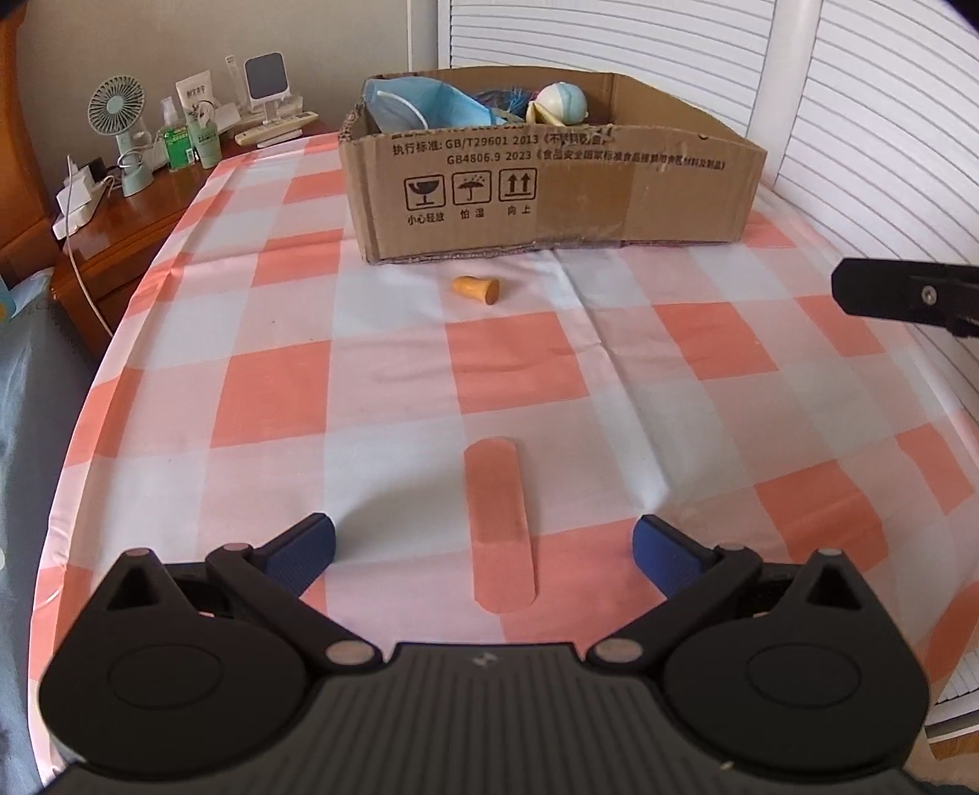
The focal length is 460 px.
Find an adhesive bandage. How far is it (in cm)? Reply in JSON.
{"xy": [500, 521], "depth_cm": 15.4}
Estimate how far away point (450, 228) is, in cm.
23.3
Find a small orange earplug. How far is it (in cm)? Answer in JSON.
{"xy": [478, 289], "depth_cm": 22.1}
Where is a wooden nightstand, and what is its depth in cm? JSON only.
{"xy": [123, 233], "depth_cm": 42.0}
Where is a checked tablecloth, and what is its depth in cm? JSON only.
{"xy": [306, 392], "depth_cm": 19.1}
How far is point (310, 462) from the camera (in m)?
0.169
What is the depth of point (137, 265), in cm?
43.6
